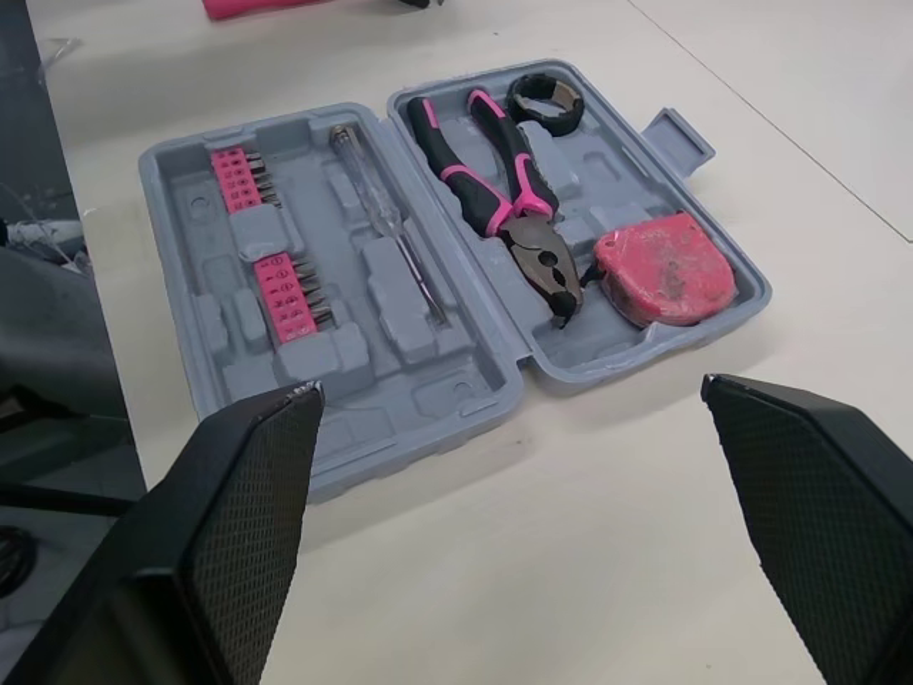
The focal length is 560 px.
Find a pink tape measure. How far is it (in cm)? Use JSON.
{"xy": [659, 271], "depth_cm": 25.5}
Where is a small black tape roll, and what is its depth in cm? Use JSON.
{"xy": [549, 99], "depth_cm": 34.0}
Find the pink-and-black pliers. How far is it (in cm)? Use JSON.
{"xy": [500, 200], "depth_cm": 27.3}
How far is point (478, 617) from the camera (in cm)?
19.9
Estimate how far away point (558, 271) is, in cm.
25.8
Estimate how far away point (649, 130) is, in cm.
30.5
